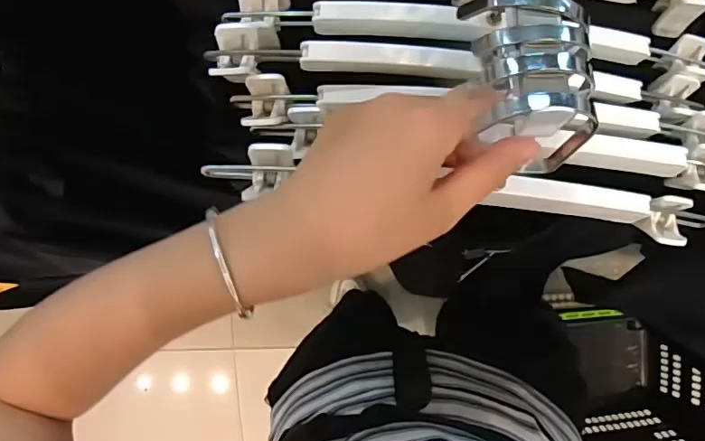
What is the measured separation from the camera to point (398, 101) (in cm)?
22.3

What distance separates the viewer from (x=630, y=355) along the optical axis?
4.389ft

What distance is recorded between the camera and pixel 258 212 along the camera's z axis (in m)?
0.238

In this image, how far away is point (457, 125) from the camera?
8.88 inches

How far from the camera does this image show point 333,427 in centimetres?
43.8

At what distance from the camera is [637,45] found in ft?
0.958

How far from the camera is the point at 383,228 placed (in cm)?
23.0

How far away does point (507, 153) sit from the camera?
0.815 feet

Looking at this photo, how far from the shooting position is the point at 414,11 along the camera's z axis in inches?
11.52
